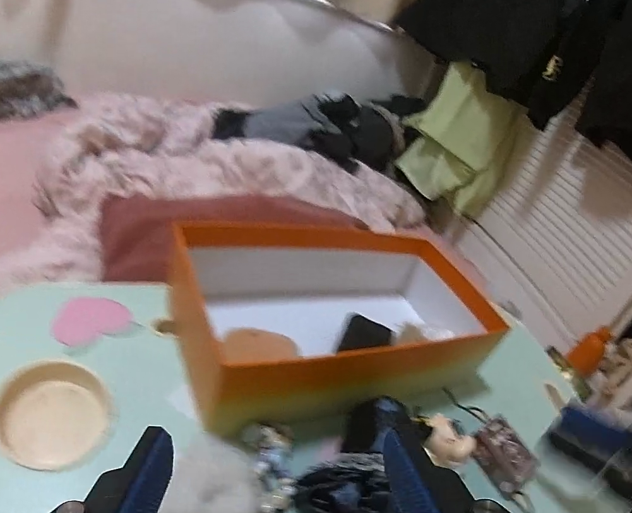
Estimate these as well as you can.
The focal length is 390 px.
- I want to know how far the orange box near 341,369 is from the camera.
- The orange box near 341,369 sits about 211 mm away.
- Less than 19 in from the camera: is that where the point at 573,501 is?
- yes
